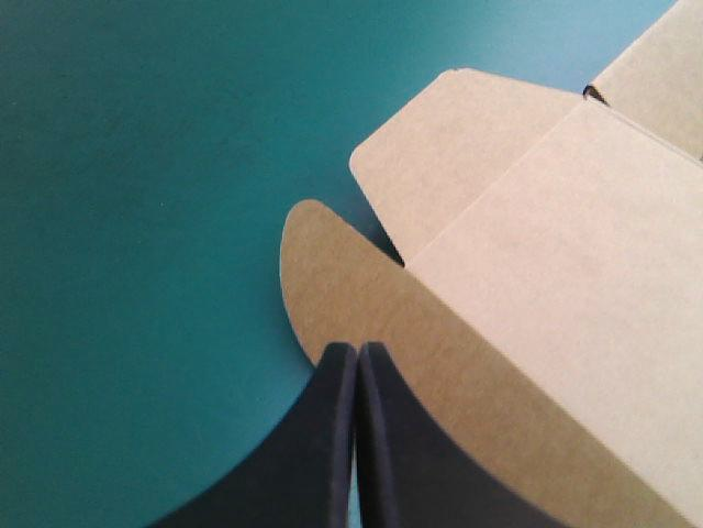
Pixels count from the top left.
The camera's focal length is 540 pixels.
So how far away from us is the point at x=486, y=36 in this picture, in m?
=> Maybe 0.565 m.
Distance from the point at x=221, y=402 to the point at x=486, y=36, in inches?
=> It comes to 17.2 in.
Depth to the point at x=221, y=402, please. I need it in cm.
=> 39.9 cm or so.
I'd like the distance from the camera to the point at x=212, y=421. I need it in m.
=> Maybe 0.392 m.
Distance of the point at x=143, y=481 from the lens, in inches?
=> 14.9 in or so.
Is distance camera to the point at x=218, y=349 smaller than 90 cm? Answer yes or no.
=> yes
